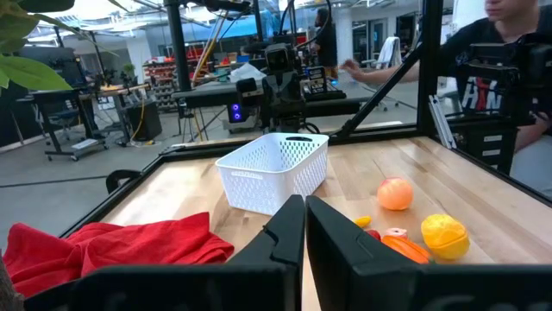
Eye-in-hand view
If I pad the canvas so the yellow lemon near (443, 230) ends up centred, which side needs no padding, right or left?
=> Left
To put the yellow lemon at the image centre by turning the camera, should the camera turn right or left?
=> Right
